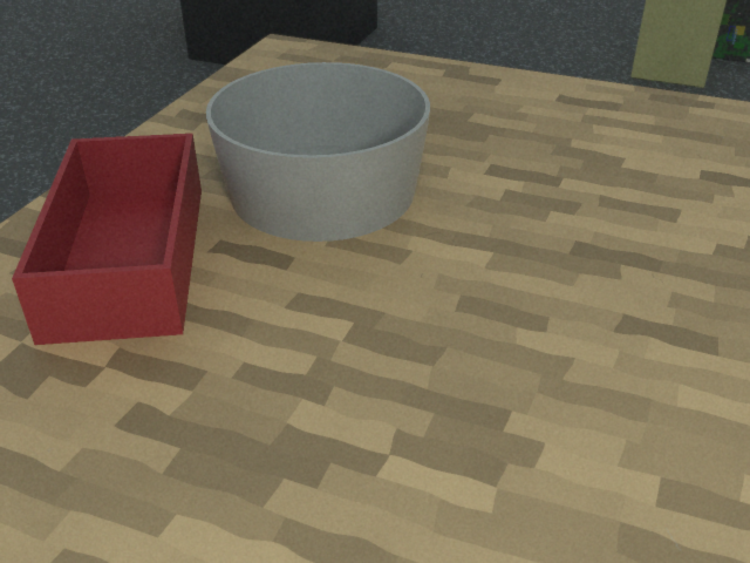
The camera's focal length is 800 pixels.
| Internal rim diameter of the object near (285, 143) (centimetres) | 12 |
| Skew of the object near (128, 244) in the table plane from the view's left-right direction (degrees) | 84 |
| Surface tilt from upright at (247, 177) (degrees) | 8 |
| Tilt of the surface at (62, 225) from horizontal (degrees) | 90 |
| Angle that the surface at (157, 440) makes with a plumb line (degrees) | 90 |
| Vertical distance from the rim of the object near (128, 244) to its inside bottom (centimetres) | 3 |
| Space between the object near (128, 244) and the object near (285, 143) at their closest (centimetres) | 1 |
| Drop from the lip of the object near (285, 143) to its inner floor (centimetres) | 5 |
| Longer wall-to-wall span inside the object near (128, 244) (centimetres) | 12 |
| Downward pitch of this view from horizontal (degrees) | 37 |
